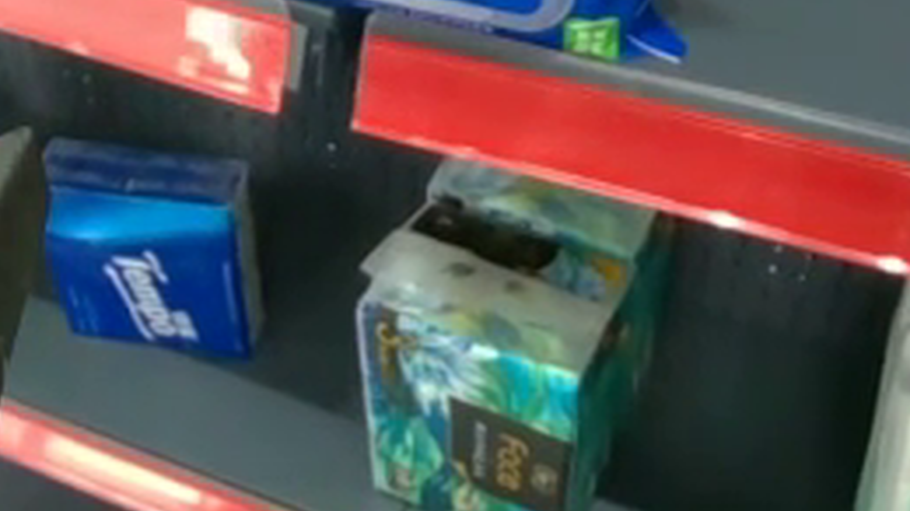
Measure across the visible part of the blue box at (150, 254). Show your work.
Actual span ≈ 13.0 cm
Edges: (139, 341), (164, 157)
Apparent span = sqrt((164 - 139)^2 + (341 - 157)^2) = 186 px
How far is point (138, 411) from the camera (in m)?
0.761
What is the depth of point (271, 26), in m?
0.450
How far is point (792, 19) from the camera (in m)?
0.454
